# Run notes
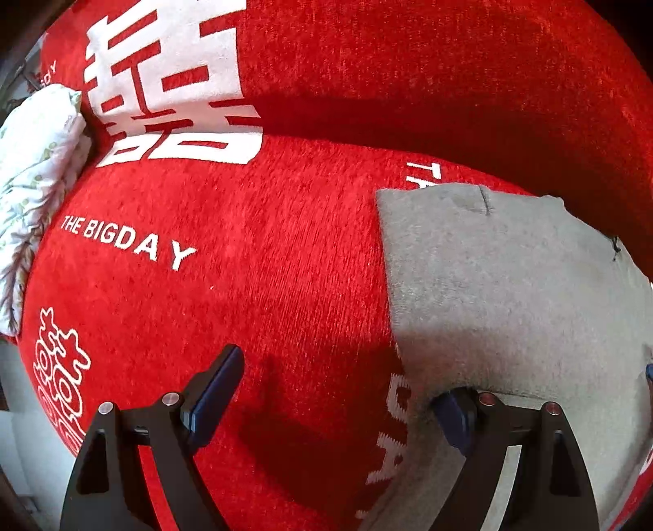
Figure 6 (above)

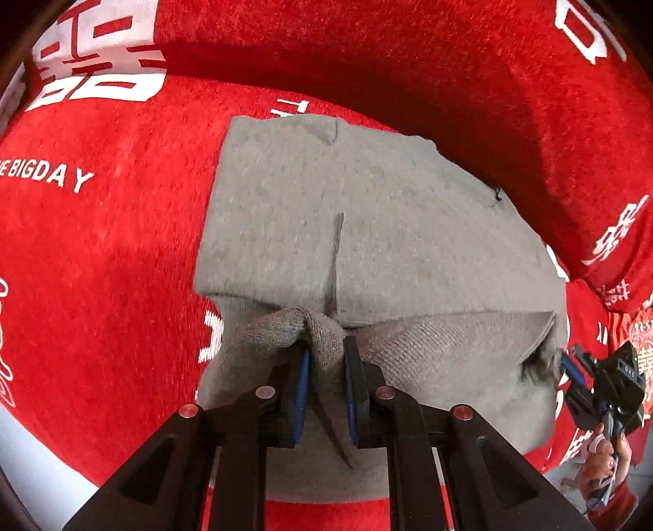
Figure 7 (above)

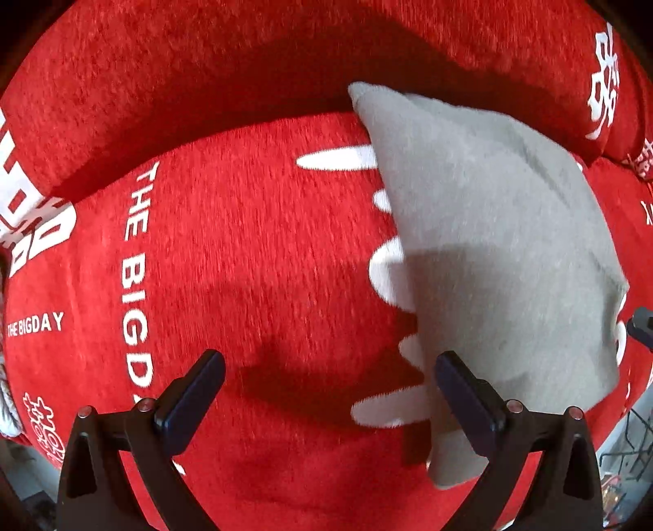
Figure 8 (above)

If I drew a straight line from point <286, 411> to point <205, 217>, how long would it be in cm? approx. 16.3 cm
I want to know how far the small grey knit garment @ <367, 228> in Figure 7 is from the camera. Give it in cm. approx. 18.7 cm
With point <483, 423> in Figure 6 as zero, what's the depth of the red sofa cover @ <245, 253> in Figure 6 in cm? approx. 13.5 cm
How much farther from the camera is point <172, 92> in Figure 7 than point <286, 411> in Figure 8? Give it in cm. 4.4 cm
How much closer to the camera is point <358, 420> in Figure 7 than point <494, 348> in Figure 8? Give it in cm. 4.4 cm
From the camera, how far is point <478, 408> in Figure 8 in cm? approx. 6.9 cm
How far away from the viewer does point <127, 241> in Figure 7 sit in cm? approx. 15.6 cm
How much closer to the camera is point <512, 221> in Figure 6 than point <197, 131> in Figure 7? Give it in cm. 3.0 cm
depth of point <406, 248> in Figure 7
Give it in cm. approx. 19.2 cm
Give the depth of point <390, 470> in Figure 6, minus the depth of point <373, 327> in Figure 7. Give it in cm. -5.1 cm
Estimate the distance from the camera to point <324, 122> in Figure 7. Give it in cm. approx. 20.8 cm
